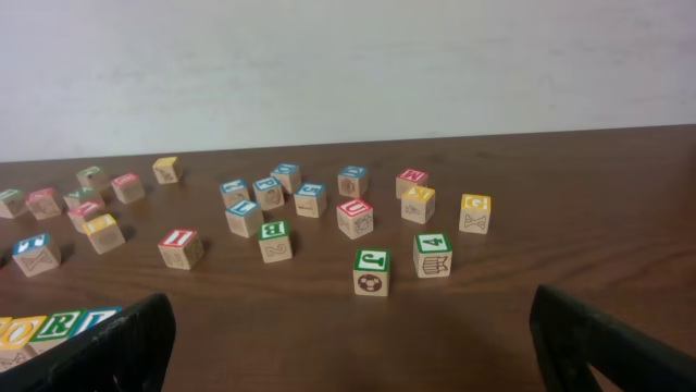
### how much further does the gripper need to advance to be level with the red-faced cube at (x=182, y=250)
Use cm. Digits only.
23

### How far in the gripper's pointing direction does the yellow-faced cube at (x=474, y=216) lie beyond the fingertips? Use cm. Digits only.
26

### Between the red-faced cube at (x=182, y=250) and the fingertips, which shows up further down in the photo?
the fingertips

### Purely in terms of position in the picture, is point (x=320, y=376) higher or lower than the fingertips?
lower

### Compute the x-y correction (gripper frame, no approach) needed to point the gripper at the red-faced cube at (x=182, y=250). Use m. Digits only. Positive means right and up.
-0.17, -0.13

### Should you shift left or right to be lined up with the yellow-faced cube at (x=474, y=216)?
right

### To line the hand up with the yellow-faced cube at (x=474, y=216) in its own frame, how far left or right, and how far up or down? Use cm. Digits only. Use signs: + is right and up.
14, -11

